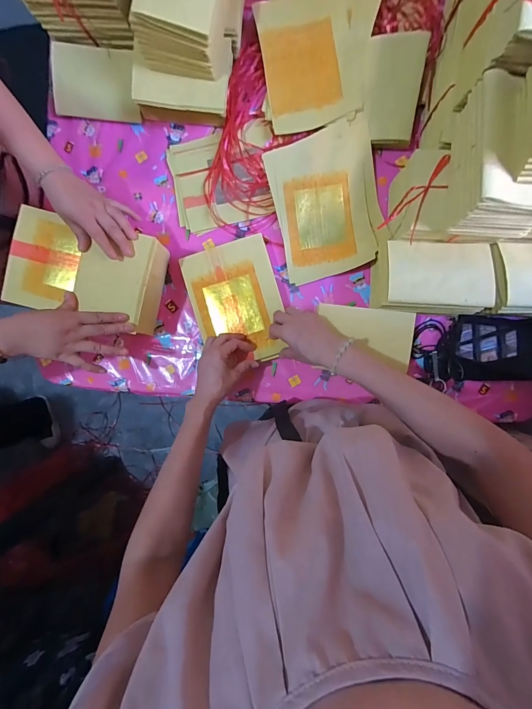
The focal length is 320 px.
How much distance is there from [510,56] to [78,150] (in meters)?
0.696

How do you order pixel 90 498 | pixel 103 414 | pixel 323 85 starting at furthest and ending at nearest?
pixel 103 414 > pixel 90 498 > pixel 323 85

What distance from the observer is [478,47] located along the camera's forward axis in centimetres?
42.6

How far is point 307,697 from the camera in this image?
0.162 metres

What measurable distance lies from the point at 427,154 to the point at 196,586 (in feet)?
2.061

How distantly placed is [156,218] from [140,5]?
287 millimetres

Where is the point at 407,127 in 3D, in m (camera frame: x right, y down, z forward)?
(0.248, -0.398, 0.566)

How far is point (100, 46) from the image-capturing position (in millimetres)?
591

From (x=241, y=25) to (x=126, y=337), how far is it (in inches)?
24.48

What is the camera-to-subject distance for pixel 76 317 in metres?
0.486

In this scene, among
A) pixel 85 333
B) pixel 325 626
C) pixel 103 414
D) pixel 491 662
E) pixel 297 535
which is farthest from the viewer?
pixel 103 414

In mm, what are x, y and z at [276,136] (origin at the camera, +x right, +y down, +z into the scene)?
(20, -404, 598)

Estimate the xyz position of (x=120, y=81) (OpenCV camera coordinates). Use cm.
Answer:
(-26.5, -50.0, 59.2)

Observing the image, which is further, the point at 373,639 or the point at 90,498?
the point at 90,498

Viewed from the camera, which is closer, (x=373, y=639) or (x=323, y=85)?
(x=373, y=639)

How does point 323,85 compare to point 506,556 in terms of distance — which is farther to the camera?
point 323,85

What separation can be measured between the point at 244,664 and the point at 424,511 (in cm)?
15.7

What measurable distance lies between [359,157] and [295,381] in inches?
16.67

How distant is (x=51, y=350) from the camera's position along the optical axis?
471 mm

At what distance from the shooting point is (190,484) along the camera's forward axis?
43.6 cm

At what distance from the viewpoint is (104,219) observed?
1.644 feet

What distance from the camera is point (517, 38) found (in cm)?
36.4

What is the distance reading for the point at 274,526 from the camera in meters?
0.253
